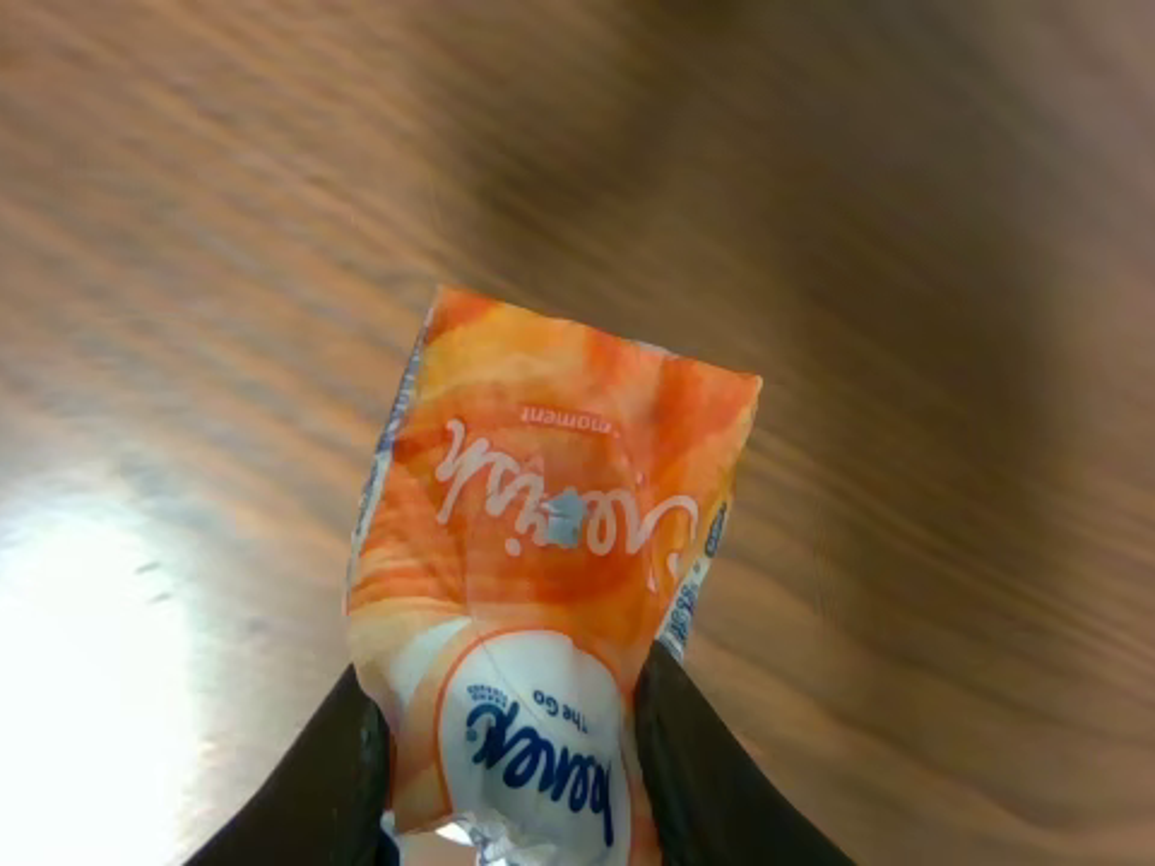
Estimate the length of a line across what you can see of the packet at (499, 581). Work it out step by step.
Real size ~ 4.1 cm
Opposite edges: (355, 551), (690, 622)
Size in pixels = sqrt((690 - 355)**2 + (622 - 551)**2) = 342 px
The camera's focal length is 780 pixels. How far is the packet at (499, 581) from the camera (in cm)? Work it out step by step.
Distance = focal length * real size / size in pixels = 780 * 4.1 / 342 = 9.4 cm
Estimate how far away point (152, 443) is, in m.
0.18
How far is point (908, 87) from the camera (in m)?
0.21
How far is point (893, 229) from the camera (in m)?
0.22
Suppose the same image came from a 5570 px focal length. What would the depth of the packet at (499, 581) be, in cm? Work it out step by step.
Distance = focal length * real size / size in pixels = 5570 * 4.1 / 342 = 66.8 cm
